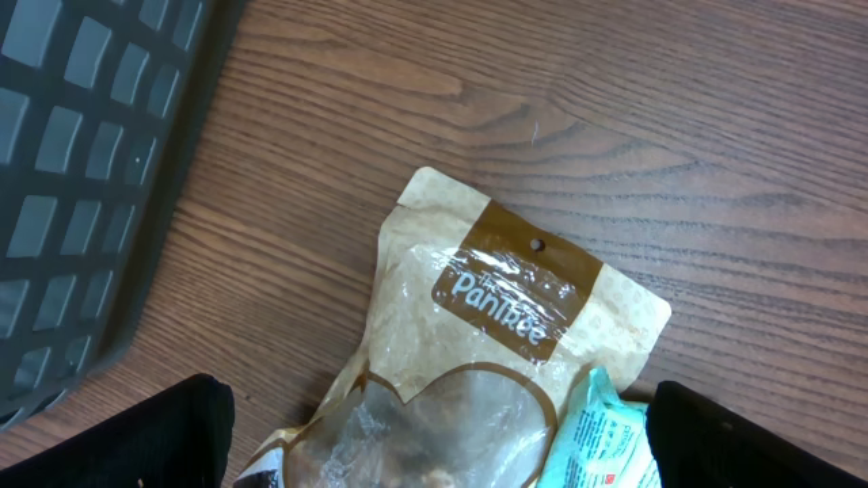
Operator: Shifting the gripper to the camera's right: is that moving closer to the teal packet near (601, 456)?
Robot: yes
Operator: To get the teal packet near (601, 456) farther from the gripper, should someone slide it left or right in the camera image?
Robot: right
